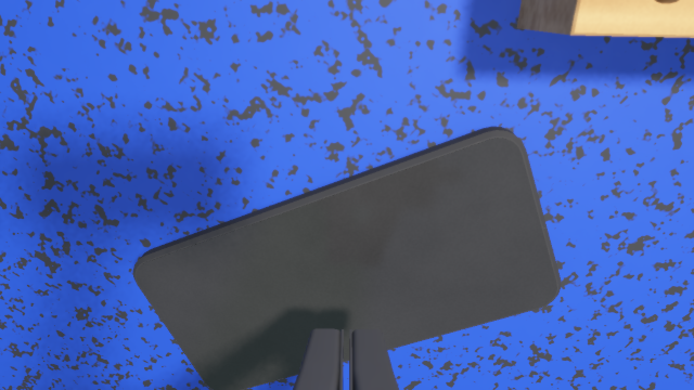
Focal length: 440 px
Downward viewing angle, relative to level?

67 deg

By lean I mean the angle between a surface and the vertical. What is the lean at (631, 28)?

88 deg

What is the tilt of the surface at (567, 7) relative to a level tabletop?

90 deg

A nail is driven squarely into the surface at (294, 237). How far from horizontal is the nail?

90 deg

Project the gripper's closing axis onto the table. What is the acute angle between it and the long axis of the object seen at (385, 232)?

23 deg

